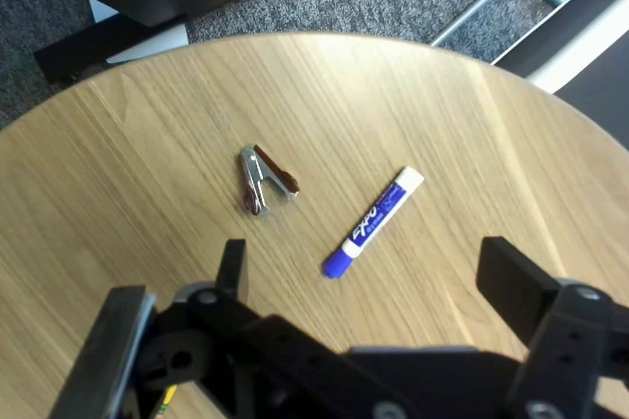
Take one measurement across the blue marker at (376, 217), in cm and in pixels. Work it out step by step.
True size ≈ 13.0 cm
Edge pixels: (326, 276), (416, 171)
Size in pixels = √((416 − 326)² + (276 − 171)²) = 138 px
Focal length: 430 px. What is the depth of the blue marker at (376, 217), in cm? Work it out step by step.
Distance from the camera = focal length × true size ÷ size in pixels = 430 × 13.0 ÷ 138 = 40.5 cm
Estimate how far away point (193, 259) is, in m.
0.408
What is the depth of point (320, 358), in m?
0.084
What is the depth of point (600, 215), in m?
0.421
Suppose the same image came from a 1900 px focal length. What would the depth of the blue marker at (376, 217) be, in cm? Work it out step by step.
Distance from the camera = focal length × true size ÷ size in pixels = 1900 × 13.0 ÷ 138 = 179.0 cm
